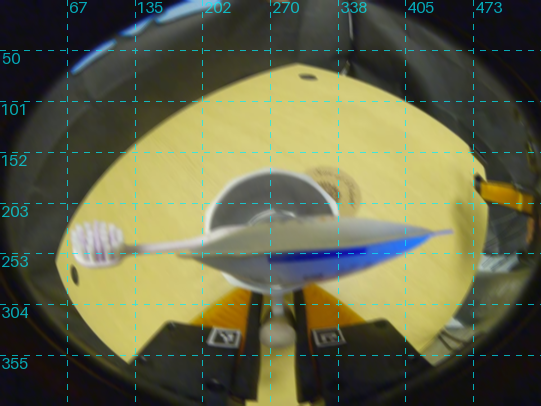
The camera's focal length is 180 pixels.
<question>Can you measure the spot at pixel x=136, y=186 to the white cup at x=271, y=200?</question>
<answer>about 32.8 cm</answer>
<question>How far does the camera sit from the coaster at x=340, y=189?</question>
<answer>about 26.0 cm</answer>
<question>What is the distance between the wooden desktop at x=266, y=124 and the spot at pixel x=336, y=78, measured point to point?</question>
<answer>about 38.5 cm</answer>
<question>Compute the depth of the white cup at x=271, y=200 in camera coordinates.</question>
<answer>about 14.6 cm</answer>
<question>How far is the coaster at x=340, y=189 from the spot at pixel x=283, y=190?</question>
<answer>about 15.7 cm</answer>
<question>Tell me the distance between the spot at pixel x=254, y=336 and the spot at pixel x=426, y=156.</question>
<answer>about 46.0 cm</answer>
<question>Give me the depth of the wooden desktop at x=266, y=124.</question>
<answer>about 33.7 cm</answer>
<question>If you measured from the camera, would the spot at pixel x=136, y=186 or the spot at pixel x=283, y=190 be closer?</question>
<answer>the spot at pixel x=283, y=190</answer>
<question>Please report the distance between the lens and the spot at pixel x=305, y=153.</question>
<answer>about 29.6 cm</answer>
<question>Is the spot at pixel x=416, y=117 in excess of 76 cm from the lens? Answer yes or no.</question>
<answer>no</answer>
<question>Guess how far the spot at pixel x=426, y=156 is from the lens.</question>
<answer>about 27.7 cm</answer>
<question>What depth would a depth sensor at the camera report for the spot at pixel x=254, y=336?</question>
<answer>about 6.6 cm</answer>
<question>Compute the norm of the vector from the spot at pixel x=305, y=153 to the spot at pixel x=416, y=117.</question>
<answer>about 41.2 cm</answer>
